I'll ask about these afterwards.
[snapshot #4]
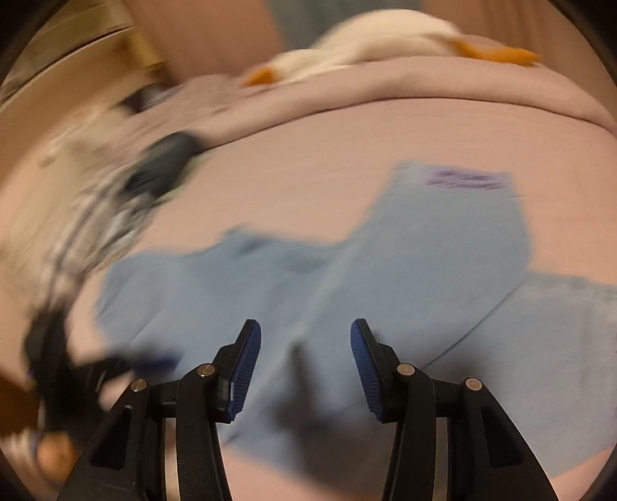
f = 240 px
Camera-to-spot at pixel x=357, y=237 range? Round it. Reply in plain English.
21 centimetres from the camera.
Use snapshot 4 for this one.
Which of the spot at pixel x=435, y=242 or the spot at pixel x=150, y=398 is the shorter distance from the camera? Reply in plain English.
Pretty sure it's the spot at pixel x=150, y=398.
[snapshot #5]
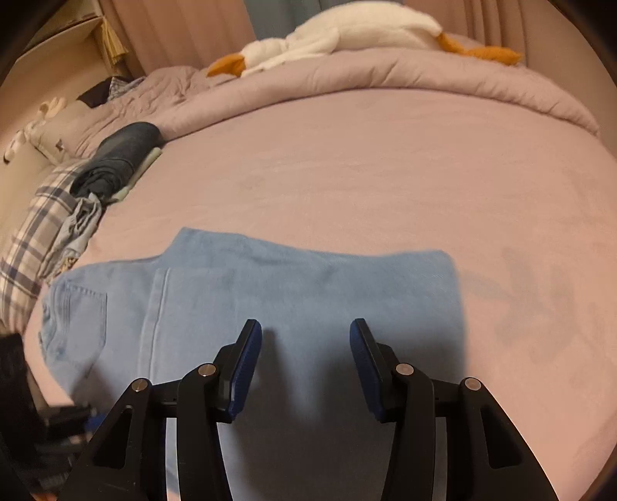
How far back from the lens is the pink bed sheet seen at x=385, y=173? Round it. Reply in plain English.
It's roughly 22 centimetres from the lens.
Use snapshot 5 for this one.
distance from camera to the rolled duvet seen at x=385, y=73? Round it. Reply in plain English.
Close to 32 centimetres.
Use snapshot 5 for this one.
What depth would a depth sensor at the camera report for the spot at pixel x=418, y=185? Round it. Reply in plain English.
It's roughly 20 centimetres from the lens.
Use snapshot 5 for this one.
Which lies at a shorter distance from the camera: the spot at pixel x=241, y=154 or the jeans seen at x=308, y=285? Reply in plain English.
It's the jeans seen at x=308, y=285.
